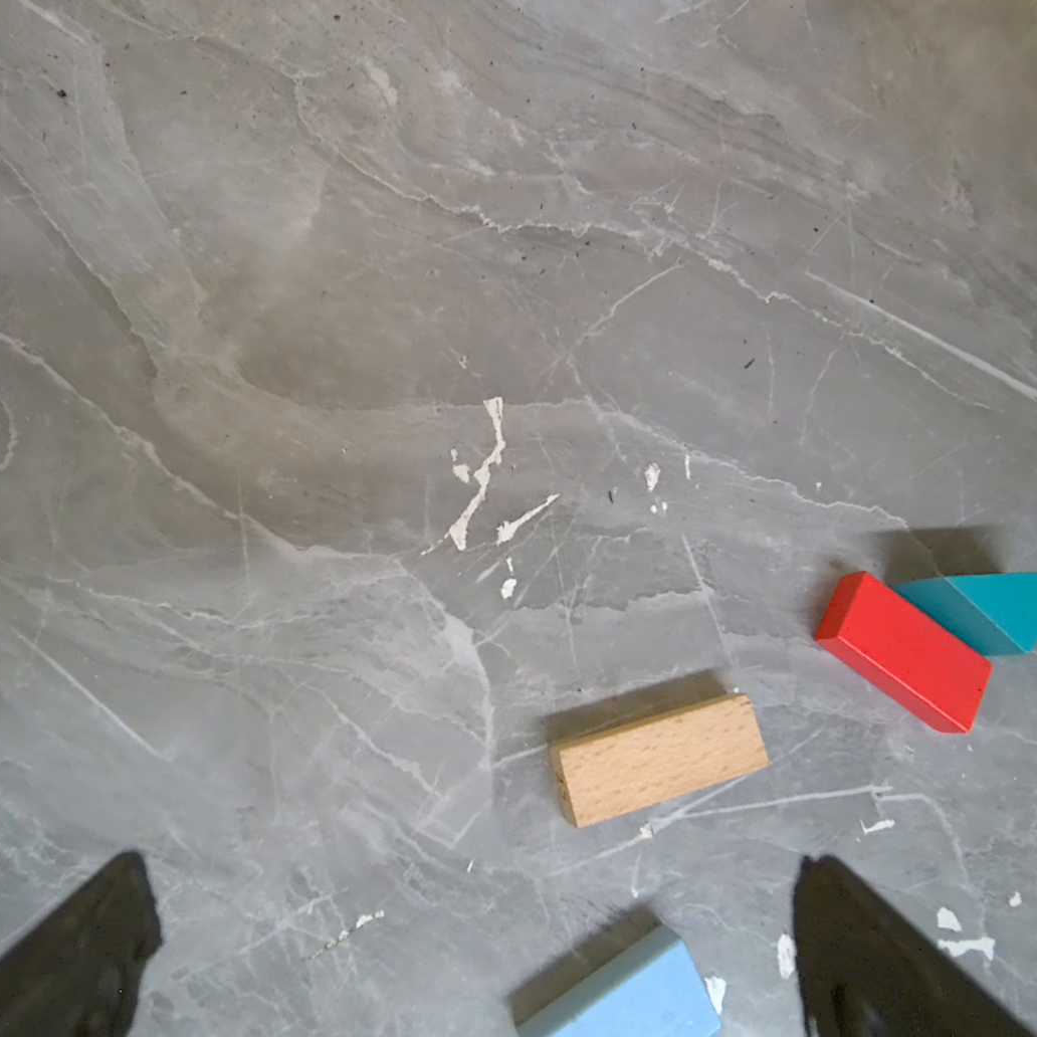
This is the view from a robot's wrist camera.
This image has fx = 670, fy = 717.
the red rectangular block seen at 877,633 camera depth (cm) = 25.4
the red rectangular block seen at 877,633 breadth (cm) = 3.2
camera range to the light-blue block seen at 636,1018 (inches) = 8.3
